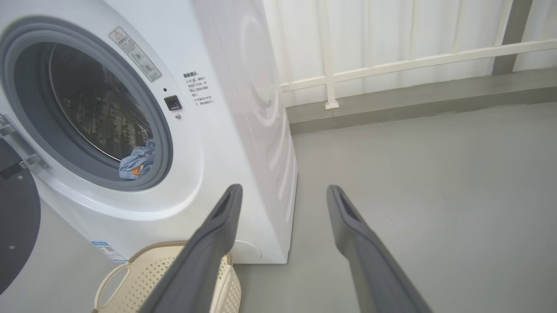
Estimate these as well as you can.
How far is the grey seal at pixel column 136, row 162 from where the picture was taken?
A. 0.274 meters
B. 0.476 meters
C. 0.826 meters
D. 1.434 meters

B. 0.476 meters

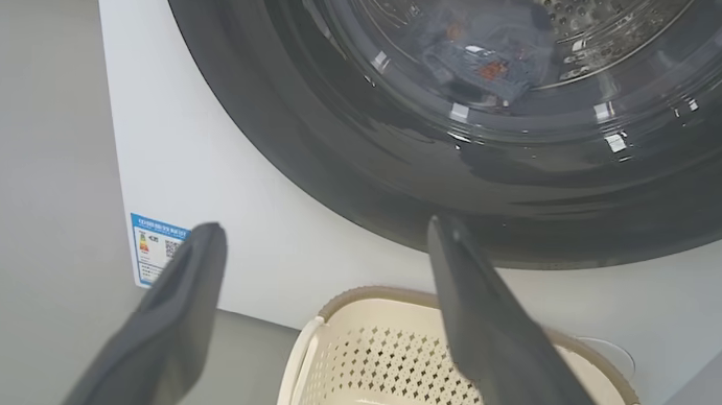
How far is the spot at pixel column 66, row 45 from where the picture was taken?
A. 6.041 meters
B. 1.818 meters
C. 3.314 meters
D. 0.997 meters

D. 0.997 meters

